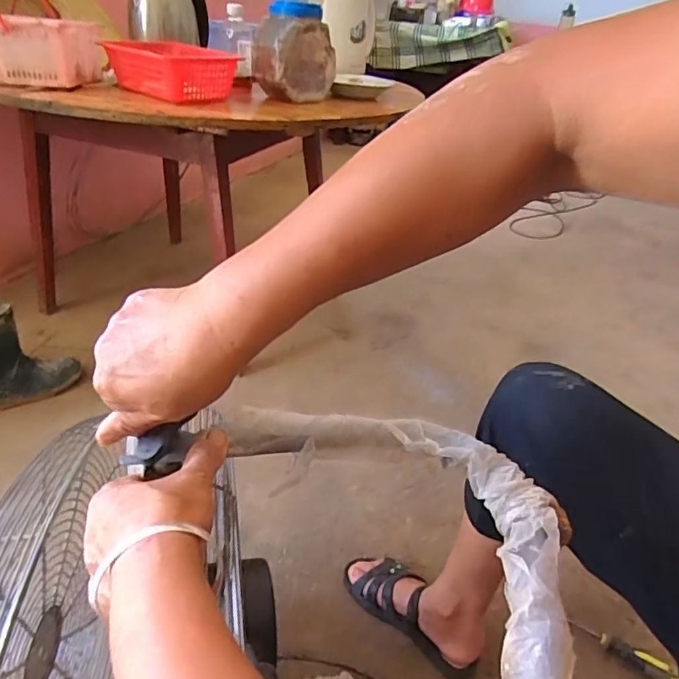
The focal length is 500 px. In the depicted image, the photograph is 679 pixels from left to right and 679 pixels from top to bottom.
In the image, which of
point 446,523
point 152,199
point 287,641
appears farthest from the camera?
point 152,199

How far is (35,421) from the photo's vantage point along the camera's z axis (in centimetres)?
108.1

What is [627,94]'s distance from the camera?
238mm

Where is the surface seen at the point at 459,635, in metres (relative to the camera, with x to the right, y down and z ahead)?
(0.173, 0.426, 0.725)

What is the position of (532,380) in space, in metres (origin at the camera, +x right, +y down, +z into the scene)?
(0.225, 0.047, 0.585)

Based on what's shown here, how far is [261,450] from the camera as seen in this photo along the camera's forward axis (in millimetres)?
376

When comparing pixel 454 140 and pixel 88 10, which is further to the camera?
pixel 88 10

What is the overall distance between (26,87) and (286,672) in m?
1.034

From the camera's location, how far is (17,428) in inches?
41.74

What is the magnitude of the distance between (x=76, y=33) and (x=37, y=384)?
72.6 centimetres

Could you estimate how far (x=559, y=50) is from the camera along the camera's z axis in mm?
260

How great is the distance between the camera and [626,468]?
51.5cm

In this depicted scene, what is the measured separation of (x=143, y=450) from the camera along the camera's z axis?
1.091 feet

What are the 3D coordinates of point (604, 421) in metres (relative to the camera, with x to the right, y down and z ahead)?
(0.283, 0.088, 0.539)

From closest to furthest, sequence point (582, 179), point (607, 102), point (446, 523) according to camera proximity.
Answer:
point (607, 102) → point (582, 179) → point (446, 523)

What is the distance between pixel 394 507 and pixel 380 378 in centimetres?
53.6

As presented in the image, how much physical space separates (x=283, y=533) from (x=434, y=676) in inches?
13.31

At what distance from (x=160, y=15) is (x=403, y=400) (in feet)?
3.614

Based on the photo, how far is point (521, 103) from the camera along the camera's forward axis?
0.854 ft

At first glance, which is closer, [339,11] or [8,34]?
[8,34]

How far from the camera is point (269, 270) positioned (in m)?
0.278

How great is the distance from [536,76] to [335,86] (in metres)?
0.943
